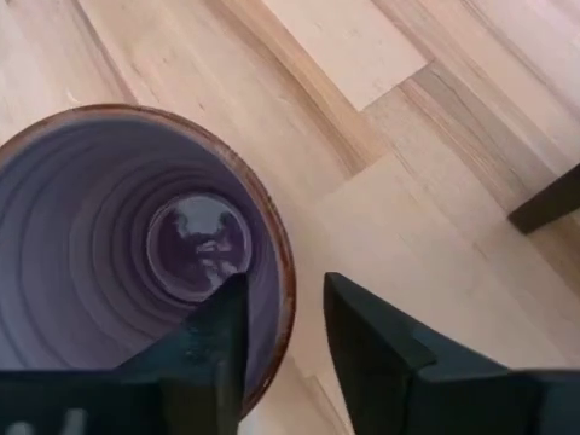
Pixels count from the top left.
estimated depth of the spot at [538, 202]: 0.156 m
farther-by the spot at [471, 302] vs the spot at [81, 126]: 0.068 m
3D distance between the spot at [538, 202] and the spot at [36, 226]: 0.180 m
